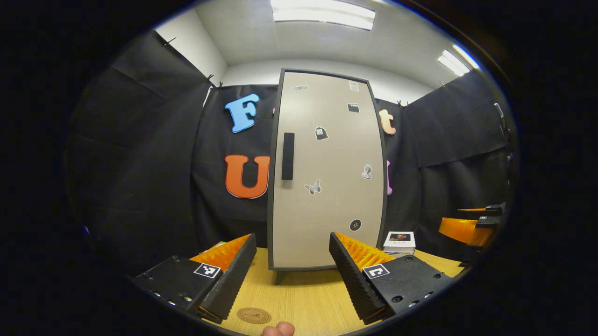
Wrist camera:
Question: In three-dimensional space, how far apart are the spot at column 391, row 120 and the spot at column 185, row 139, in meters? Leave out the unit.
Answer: 1.55

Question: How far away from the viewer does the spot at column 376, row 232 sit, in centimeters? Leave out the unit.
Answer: 40

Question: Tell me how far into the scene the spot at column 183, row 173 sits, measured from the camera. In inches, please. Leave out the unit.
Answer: 28

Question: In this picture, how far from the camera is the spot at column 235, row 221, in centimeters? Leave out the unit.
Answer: 79

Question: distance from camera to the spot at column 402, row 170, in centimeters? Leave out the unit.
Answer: 98

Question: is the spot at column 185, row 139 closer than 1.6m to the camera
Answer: Yes

